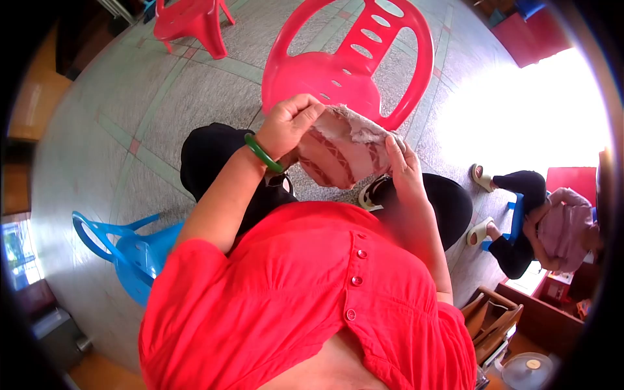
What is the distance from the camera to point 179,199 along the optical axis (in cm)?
76.3

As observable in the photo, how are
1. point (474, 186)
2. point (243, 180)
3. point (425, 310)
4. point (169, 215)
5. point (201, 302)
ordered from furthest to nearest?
point (474, 186) > point (169, 215) > point (243, 180) > point (425, 310) > point (201, 302)

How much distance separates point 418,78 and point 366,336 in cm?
54.8

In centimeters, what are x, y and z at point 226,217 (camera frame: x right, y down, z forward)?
(-12.0, 3.3, 28.6)

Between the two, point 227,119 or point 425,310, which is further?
point 227,119

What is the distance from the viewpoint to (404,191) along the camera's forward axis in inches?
11.98

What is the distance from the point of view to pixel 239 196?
0.29m

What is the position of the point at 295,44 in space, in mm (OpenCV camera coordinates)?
(-48, -723, 758)

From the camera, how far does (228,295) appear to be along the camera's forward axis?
0.17 meters

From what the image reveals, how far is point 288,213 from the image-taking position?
340mm

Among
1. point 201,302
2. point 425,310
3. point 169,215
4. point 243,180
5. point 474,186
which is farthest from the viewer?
point 474,186

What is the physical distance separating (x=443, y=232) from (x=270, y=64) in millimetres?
690

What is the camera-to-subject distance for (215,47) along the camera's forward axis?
0.66m

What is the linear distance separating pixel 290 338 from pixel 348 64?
2.260 feet

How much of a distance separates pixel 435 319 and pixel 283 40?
2.282ft

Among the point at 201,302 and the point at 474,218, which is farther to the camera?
the point at 474,218

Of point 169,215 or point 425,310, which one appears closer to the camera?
point 425,310

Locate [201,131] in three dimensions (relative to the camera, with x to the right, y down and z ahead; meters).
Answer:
(-0.228, -0.139, 0.380)

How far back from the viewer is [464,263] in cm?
86.4

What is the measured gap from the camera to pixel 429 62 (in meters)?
0.34

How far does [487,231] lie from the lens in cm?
76.4

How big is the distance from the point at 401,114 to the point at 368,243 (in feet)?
1.33

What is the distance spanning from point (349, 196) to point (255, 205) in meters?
0.47
